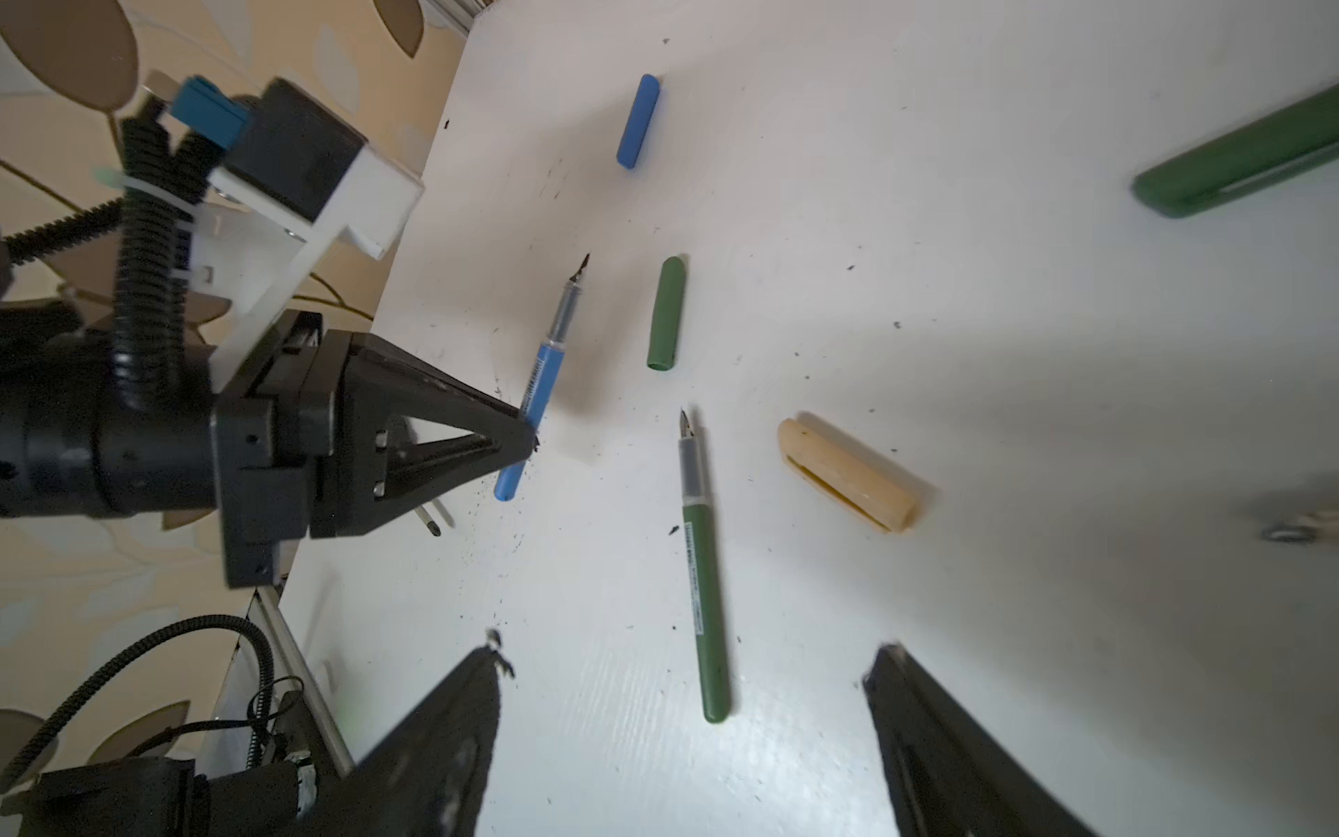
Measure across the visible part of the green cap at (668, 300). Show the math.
Physical size ≈ 6.1 cm
Edges: (659, 370), (674, 256)
Size in the image = √((674 - 659)² + (370 - 256)²) = 115 px
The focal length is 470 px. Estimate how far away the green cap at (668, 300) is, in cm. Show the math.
Distance from the camera = focal length × physical size / size in the image = 470 × 6.1 / 115 = 24.9 cm
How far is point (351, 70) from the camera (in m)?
0.56
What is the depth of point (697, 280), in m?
0.26
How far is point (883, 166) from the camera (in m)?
0.20
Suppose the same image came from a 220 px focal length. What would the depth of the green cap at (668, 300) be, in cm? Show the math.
Distance from the camera = focal length × physical size / size in the image = 220 × 6.1 / 115 = 11.7 cm
